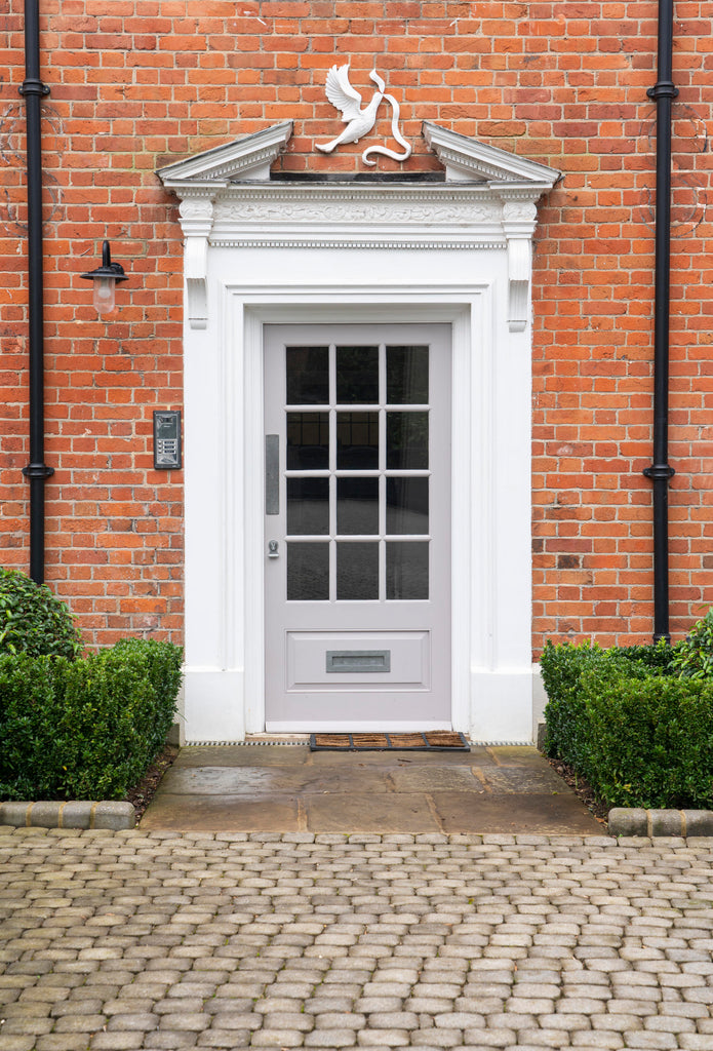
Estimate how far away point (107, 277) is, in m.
5.94
